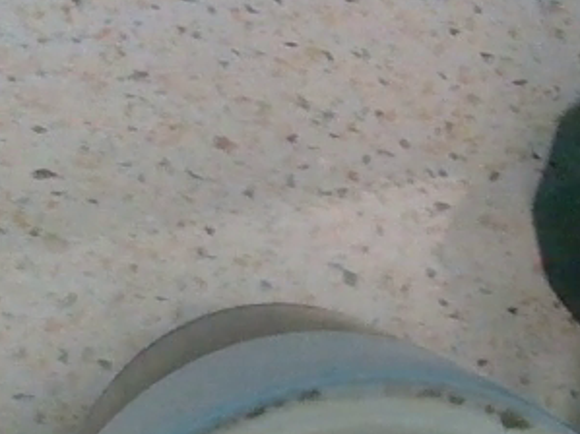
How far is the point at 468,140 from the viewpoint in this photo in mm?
181

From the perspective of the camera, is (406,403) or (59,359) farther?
(59,359)

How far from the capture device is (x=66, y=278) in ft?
0.543

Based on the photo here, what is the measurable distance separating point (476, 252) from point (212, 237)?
6.2 cm

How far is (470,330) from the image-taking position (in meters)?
0.174

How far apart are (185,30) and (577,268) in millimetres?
104

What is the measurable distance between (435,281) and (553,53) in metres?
0.067

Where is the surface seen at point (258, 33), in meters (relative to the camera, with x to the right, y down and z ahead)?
(-0.007, -0.043, 0.180)

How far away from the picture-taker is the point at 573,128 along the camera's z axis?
17.1 centimetres

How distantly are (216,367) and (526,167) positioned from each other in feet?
0.399

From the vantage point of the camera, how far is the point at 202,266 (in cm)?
16.9

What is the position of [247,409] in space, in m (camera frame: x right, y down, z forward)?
(-0.004, 0.017, 0.067)

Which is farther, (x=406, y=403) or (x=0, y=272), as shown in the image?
(x=0, y=272)

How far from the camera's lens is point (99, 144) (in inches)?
6.74

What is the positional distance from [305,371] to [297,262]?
100 millimetres

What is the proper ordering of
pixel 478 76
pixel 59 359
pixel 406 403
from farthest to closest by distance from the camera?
pixel 478 76 → pixel 59 359 → pixel 406 403

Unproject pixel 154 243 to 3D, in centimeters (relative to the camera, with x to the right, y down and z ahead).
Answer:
(-3.0, 0.6, 16.9)

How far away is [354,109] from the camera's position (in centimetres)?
17.9

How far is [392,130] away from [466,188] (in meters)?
0.022

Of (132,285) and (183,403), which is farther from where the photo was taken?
(132,285)

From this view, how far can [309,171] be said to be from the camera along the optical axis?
0.176 meters

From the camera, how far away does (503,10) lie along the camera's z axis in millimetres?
188

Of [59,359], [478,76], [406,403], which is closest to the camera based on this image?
[406,403]
